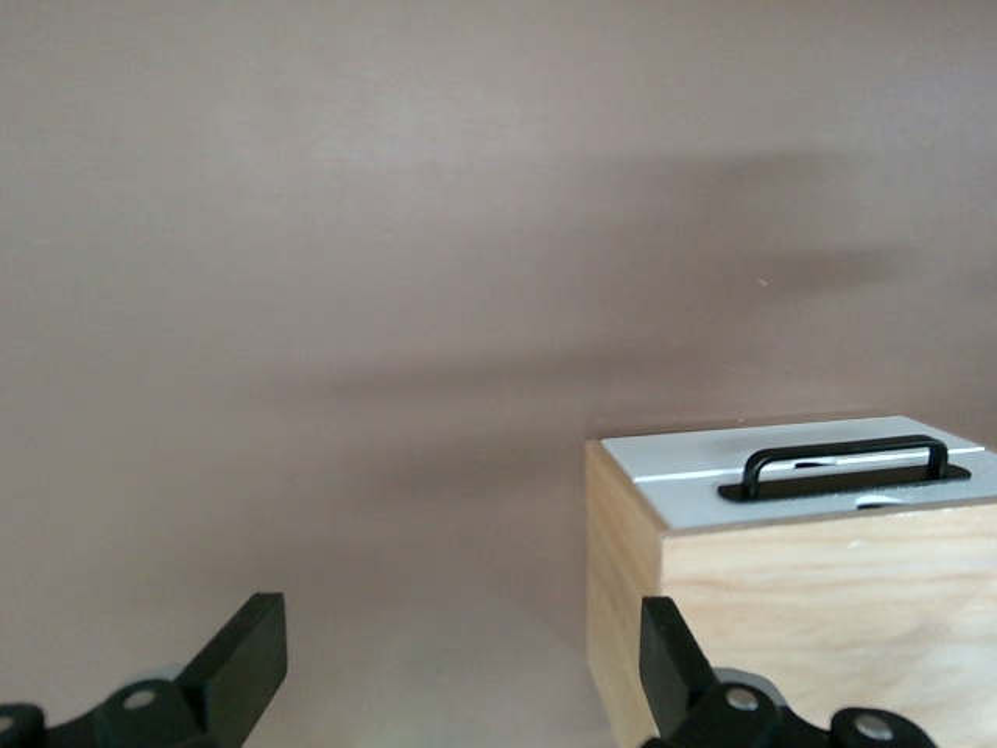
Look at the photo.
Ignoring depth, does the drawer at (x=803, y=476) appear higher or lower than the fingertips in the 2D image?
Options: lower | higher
higher
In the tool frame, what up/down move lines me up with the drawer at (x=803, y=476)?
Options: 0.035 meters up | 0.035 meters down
0.035 meters down
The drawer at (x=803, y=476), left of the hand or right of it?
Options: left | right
right
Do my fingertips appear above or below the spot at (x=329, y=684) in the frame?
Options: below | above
above
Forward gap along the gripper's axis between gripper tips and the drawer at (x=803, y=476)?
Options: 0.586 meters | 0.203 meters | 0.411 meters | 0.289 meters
0.289 meters
